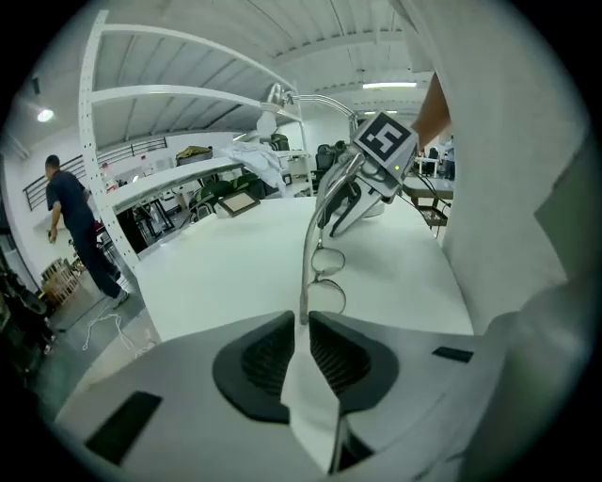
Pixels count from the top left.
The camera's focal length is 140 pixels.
Question: Give me the direct distance from point 338,149 to point 420,271. In mm, please.
Answer: 2442

Question: how much further back is point 338,149 compared to point 298,248
In mm, please.
Answer: 1760

Question: I need to know which of point 403,249 and point 420,271 is farther from the camera.
Answer: point 403,249

Question: i need the depth for point 393,257
In mm, please.
Answer: 205

